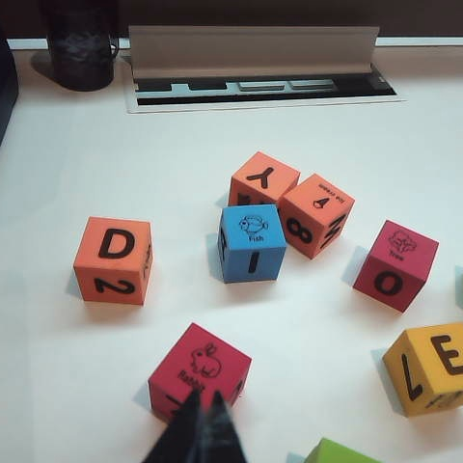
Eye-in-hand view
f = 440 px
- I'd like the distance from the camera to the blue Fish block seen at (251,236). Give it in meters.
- Approximately 0.374 meters
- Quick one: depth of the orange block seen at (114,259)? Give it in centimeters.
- Approximately 34.1 centimeters
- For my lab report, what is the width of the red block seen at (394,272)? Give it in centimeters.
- Approximately 5.0 centimeters
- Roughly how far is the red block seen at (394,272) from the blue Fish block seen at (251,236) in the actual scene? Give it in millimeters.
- Approximately 127 millimeters
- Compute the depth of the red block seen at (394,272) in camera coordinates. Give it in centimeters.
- Approximately 37.6 centimeters
